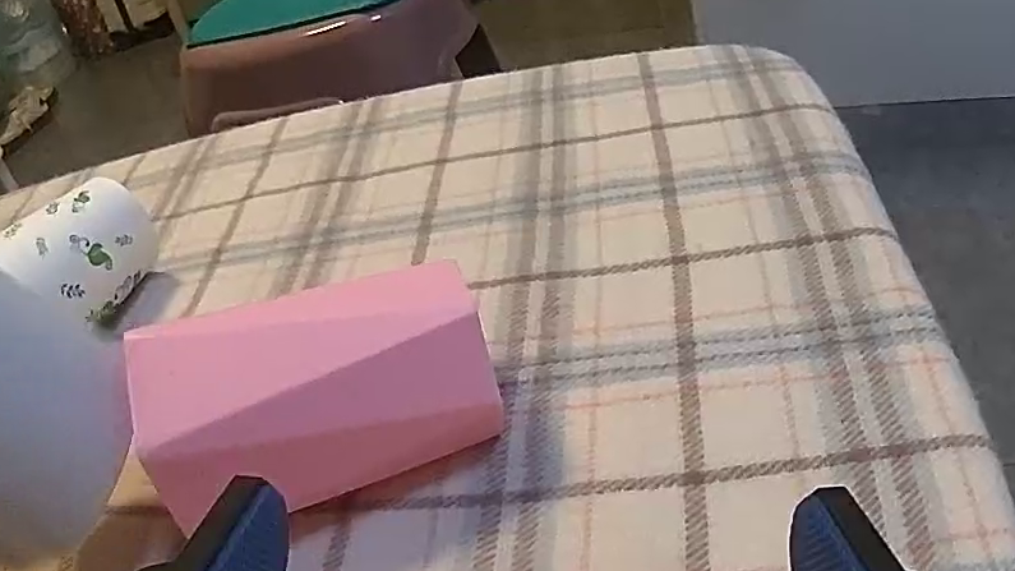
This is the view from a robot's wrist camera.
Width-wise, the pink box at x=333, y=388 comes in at 5.5 cm.
